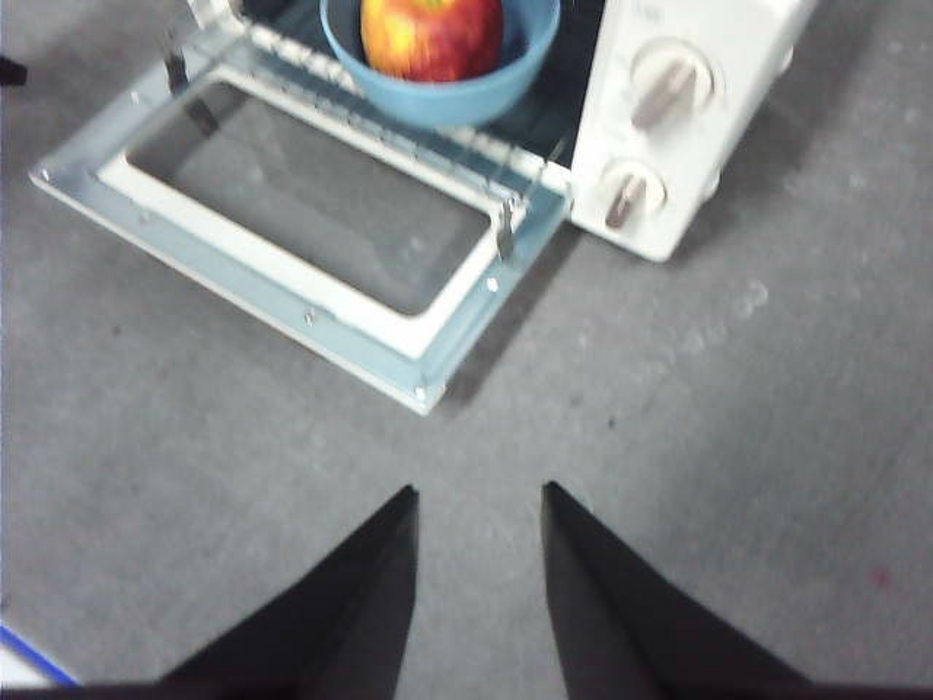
The end effector points straight at the apple at (432, 32) after shifting 2.3 cm left and 9.9 cm up.
The up/down move of the end effector in its own frame that lines it up with the bowl at (438, 92) is 7.2 cm up.
The approach depth from the fingertips to the apple at (432, 32) is about 25.0 cm.
The lateral offset of the bowl at (438, 92) from the gripper fingertips is 1.9 cm left.
By my estimate, the bowl at (438, 92) is 31.4 cm from the camera.
